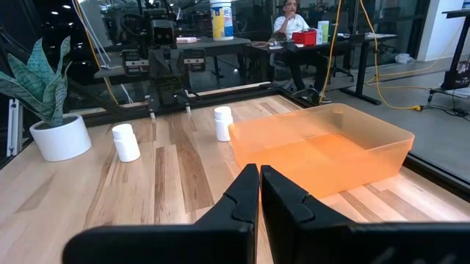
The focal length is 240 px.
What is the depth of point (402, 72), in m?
4.092
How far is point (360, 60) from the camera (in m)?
3.128
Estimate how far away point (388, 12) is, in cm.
410.0
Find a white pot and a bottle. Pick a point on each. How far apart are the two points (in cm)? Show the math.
White pot: at (62, 141), depth ≈ 50.0 cm
Bottle: at (126, 145), depth ≈ 47.5 cm
Difference in the image plane ≈ 14.9 cm
Depth difference = 50.0 − 47.5 = 2.5 cm
Total distance = √(difference in the image plane² + depth difference²) = √(14.9² + 2.5²) = 15.1 cm
